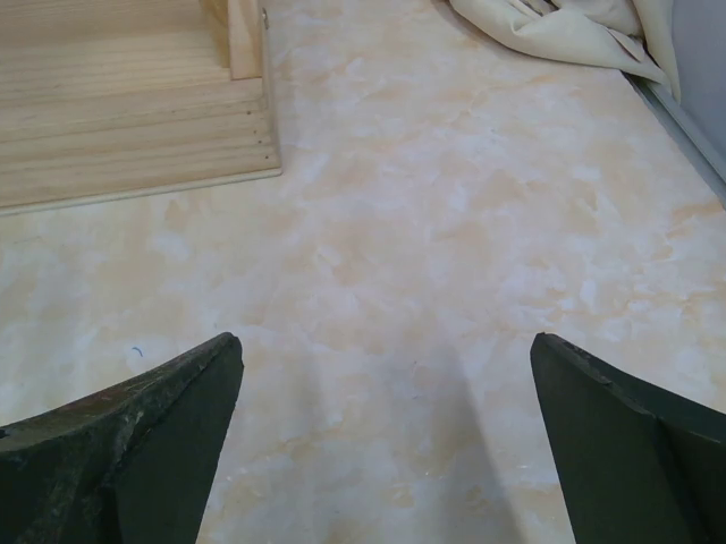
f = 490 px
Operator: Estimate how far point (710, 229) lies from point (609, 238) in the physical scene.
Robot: around 5.7 cm
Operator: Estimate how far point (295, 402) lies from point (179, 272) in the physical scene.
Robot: around 9.0 cm
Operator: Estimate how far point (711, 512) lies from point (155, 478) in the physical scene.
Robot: around 9.5 cm
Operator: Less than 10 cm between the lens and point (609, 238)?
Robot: no
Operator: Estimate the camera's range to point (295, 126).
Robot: around 29.9 cm
